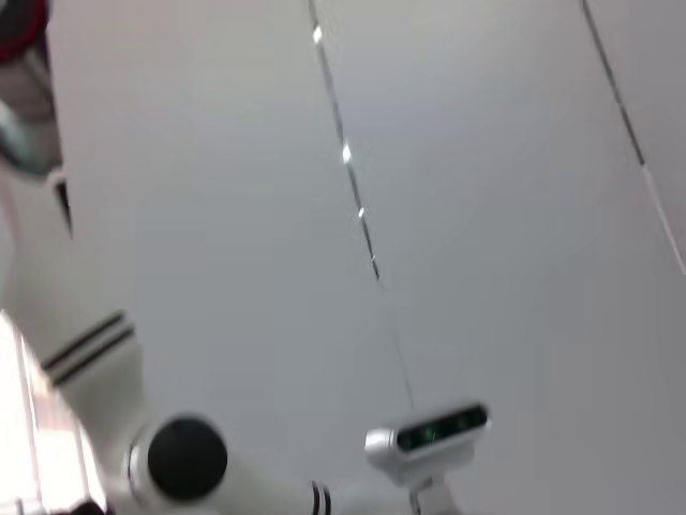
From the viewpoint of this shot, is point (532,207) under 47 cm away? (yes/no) no
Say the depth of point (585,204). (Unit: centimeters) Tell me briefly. Its depth is about 90.8 cm.
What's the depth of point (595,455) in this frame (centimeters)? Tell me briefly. The depth is 83.1 cm.
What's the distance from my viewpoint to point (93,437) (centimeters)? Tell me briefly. Its depth is about 39.1 cm.
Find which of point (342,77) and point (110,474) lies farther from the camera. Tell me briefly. Point (342,77), by depth.
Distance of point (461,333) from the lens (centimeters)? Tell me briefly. 86.4 cm or so.
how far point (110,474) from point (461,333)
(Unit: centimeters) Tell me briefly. Somewhere around 55.7 cm.
